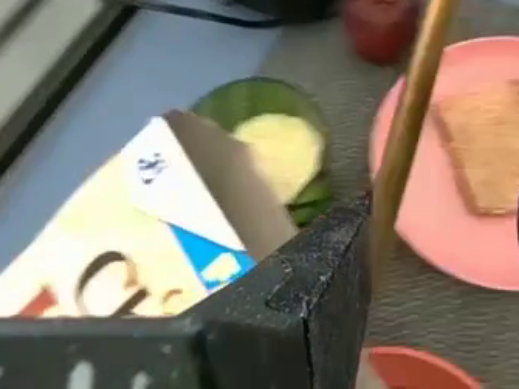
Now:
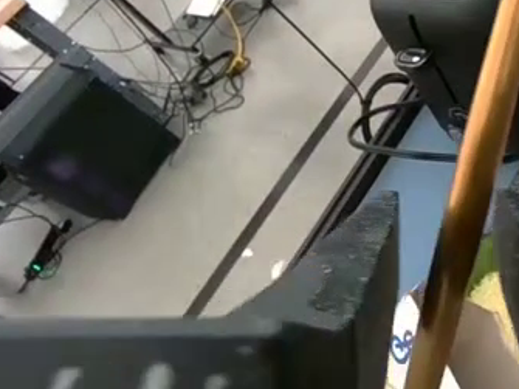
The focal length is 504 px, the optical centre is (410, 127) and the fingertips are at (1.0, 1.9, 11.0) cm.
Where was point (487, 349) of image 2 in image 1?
[245, 175]
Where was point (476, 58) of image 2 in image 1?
out of view
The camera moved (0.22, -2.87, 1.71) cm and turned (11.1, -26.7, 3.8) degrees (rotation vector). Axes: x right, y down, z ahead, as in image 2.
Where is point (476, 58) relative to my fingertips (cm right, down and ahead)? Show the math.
In image 1: out of view, so can't triangulate
Depth: about 34.2 cm
Right of the camera = (x - centre x) * depth / focal length = (476 - 410) * 34.2 / 504 = 4.5 cm
Down from the camera = (y - centre y) * depth / focal length = (58 - 127) * 34.2 / 504 = -4.7 cm
Offset = (right, down, depth) - fingertips = (4.5, -4.7, 34.2) - (1.0, 1.9, 11.0) = (3.5, -6.6, 23.2) cm
Between the fingers? no
